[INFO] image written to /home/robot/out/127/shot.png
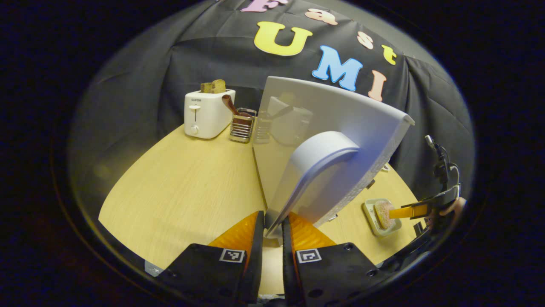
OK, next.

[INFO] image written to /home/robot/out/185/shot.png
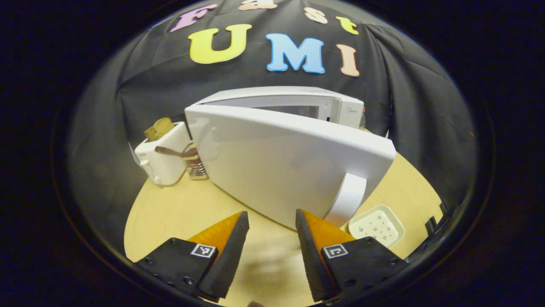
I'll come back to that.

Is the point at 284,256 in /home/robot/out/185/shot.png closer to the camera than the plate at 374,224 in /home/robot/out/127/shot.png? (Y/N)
Y.
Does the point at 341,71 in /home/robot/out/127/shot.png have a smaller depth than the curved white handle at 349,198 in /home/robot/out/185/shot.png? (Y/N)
N.
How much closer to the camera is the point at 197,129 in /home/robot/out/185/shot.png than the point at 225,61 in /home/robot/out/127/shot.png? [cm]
30.1
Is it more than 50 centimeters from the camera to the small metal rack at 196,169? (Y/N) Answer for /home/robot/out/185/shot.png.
N.
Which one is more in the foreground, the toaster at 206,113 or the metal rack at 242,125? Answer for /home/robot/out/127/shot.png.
toaster
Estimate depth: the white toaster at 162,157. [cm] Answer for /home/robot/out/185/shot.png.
32.3
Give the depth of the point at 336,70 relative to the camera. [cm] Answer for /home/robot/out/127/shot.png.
67.5
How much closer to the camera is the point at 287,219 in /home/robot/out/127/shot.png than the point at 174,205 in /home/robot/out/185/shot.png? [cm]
19.6
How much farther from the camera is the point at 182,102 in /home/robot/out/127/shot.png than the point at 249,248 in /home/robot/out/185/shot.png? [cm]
39.1
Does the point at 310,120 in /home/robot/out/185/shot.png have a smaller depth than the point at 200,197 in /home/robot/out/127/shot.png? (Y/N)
Y.
